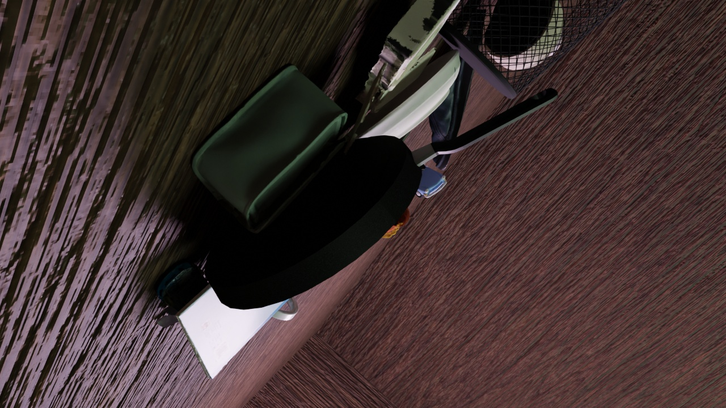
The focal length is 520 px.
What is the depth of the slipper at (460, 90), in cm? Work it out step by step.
Opposite edges: (469, 0), (439, 169)
Actual span parallel to the image plane ~ 28.0 cm
Span in pixels = sqrt((469 - 439)**2 + (169 - 0)**2) = 172 px
Distance = focal length * actual span / span in pixels = 520 * 28.0 / 172 = 84.7 cm
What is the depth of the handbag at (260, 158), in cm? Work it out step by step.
Opposite edges: (218, 200), (324, 94)
Actual span parallel to the image plane ~ 12.8 cm
Span in pixels = sqrt((324 - 218)**2 + (200 - 94)**2) = 150 px
Distance = focal length * actual span / span in pixels = 520 * 12.8 / 150 = 44.4 cm
